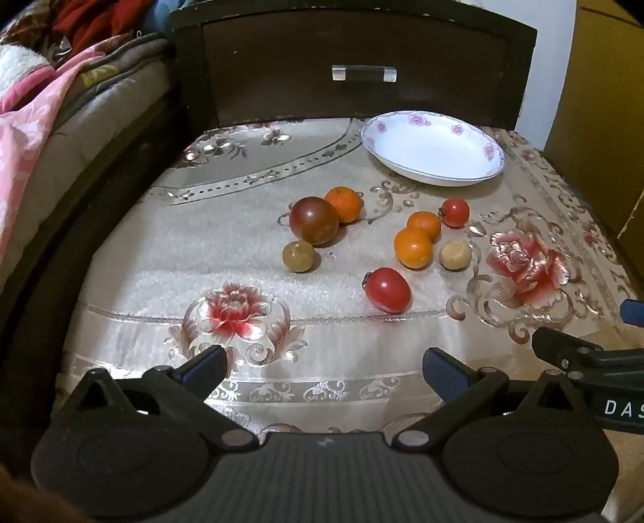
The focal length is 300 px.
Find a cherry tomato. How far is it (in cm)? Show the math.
Location: (385, 287)
Edge pixels: (370, 272), (405, 308)
Span in the image = sqrt((405 - 370)**2 + (308 - 272)**2) = 50 px
True span ~ 3.6 cm
Depth = focal length * true span / span in the image = 300 * 3.6 / 50 = 21.6 cm
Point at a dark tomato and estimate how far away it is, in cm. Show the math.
Location: (314, 220)
Edge pixels: (291, 208), (337, 231)
Span in the image = sqrt((337 - 291)**2 + (231 - 208)**2) = 51 px
True span ~ 4.2 cm
Depth = focal length * true span / span in the image = 300 * 4.2 / 51 = 24.7 cm
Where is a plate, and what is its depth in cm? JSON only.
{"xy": [428, 147], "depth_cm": 35.1}
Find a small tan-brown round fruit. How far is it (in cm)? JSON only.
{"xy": [455, 256], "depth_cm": 22.6}
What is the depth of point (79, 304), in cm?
19.9
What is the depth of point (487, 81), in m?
0.336
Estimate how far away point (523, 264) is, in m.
0.236
